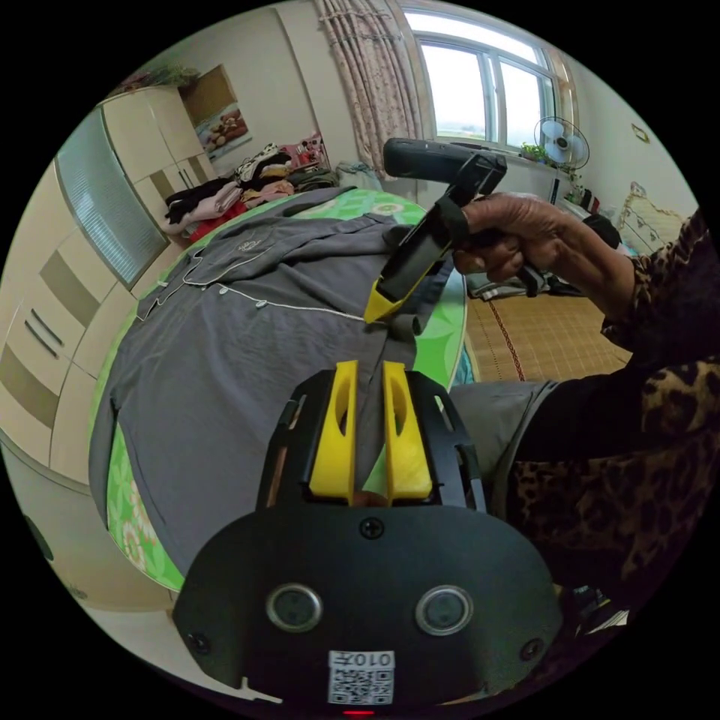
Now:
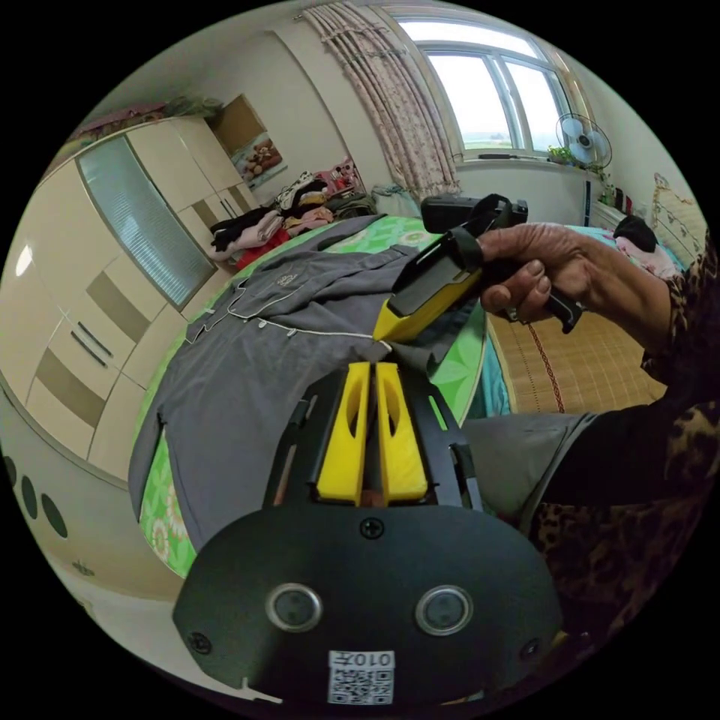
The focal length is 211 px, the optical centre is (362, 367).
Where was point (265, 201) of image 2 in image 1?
[225, 172]
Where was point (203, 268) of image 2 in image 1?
[155, 243]
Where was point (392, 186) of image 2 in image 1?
[358, 164]
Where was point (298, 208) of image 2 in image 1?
[258, 180]
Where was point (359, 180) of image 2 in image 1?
[325, 155]
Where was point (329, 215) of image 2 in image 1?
[290, 189]
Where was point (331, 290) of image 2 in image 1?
[302, 251]
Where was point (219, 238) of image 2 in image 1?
[174, 209]
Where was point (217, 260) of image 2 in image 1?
[170, 234]
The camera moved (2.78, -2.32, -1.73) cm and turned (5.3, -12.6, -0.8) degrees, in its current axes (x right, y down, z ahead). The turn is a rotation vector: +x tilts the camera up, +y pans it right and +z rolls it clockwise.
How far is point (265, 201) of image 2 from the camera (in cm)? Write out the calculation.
Same point in image 1: (225, 172)
Lens distortion: too large to triangulate
Estimated depth ≈ 178.4 cm
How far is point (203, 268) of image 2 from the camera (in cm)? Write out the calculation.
Same point in image 1: (155, 243)
Lens distortion: too large to triangulate
Estimated depth ≈ 116.2 cm
